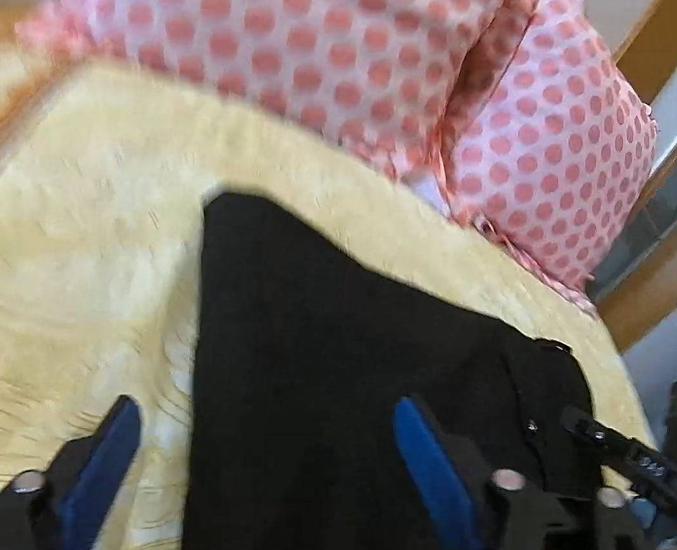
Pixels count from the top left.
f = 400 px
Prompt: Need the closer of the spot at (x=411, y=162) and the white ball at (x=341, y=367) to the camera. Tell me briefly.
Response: I can't spot any white ball.

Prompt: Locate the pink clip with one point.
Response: I can't tell, because I don't see any pink clip.

Prompt: Estimate depth: the spot at (x=396, y=9). Tell me briefly.
Response: The spot at (x=396, y=9) sits about 35.2 cm away.

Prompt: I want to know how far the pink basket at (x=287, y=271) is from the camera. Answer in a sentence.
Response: This image doesn't seem to have a pink basket in it.

